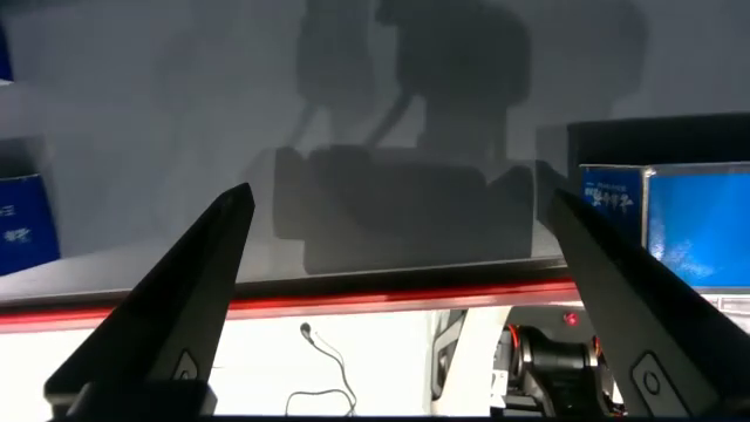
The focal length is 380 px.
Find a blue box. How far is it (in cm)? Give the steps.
Position in the image: (29, 247)
Edge pixels: (19, 177), (30, 266)
Size in the image = √((30 - 19)² + (266 - 177)²) = 90 px
Actual size ≈ 3.9 cm
Depth = focal length · actual size / size in the image = 380 · 3.9 / 90 = 16.5 cm
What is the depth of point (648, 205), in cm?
10.0
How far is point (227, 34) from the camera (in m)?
0.151
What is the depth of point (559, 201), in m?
0.119
